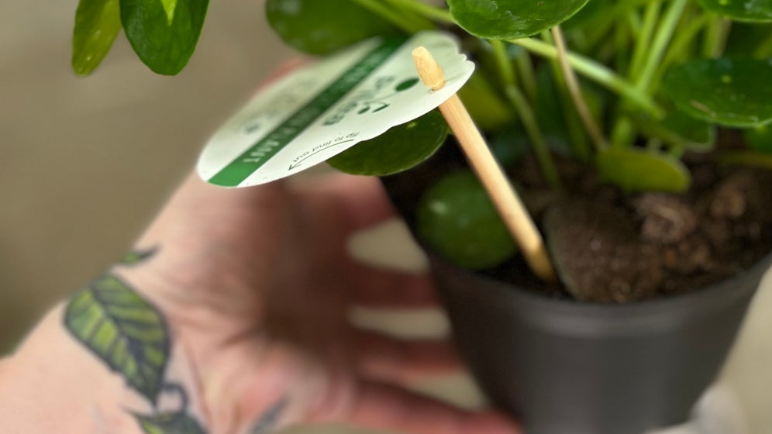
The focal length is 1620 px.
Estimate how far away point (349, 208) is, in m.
0.766
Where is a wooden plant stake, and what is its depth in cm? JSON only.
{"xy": [487, 170], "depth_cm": 48.7}
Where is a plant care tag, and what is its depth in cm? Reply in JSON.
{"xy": [330, 110], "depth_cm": 49.6}
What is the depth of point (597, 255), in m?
0.581
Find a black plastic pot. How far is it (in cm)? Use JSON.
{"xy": [597, 340], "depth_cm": 58.7}
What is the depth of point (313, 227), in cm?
75.2
